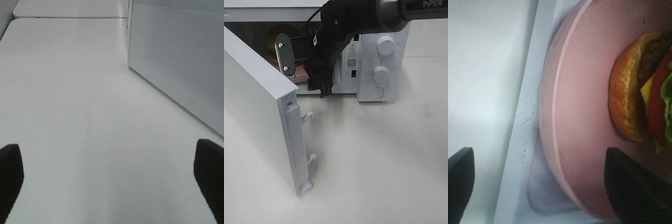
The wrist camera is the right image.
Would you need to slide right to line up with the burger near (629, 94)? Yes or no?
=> Yes
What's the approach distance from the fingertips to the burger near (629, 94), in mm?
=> I'd say 83 mm.
